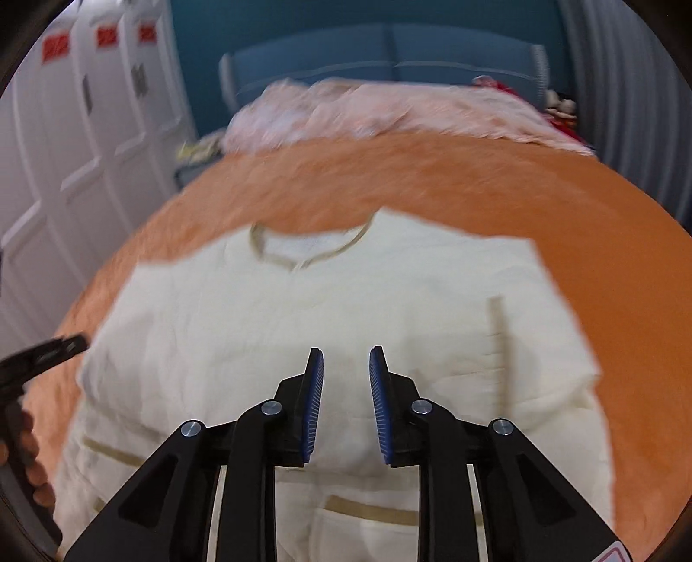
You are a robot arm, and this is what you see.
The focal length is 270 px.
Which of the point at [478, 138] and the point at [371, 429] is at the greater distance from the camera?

the point at [478, 138]

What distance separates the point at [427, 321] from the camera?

215 millimetres

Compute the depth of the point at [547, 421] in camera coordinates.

128 millimetres

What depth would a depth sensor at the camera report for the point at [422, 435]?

69 millimetres

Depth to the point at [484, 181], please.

470 millimetres

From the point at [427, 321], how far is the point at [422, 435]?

153 millimetres

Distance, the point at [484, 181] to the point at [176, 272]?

585 millimetres

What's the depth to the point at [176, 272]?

330 millimetres

